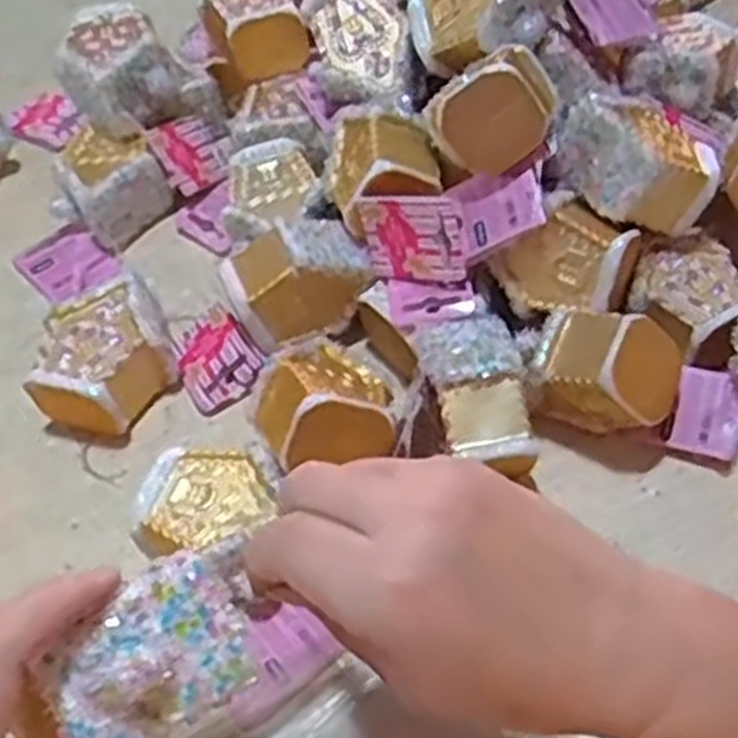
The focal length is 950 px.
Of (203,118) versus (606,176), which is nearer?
(606,176)

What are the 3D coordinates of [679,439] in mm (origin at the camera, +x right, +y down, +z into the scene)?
(164, 37, 483)

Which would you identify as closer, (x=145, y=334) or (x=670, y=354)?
(x=670, y=354)

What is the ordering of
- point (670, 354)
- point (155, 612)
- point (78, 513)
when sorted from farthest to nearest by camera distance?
point (78, 513) > point (670, 354) > point (155, 612)

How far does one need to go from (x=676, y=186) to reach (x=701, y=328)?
7.7cm

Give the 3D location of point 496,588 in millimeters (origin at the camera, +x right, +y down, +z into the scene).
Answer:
(35, 60, 258)

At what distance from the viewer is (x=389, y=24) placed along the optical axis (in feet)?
1.83

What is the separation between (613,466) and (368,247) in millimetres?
180

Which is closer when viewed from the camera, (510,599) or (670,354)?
(510,599)

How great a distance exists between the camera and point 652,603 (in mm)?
275

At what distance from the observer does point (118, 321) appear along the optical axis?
53.5cm

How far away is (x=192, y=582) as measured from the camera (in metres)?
0.31

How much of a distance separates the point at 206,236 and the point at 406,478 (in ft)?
1.26

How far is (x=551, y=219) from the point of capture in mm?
489

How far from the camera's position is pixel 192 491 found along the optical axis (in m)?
0.47

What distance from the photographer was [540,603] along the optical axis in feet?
0.86

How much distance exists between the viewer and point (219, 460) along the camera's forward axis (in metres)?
0.48

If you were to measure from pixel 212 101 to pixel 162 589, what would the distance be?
0.44 meters

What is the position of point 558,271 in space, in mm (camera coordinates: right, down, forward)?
(101, -52, 492)

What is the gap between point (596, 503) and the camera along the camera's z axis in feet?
1.57

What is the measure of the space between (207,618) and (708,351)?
11.86 inches

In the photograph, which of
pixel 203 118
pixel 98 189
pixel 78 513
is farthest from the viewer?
pixel 203 118

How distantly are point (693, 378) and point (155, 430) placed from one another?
29.6 centimetres
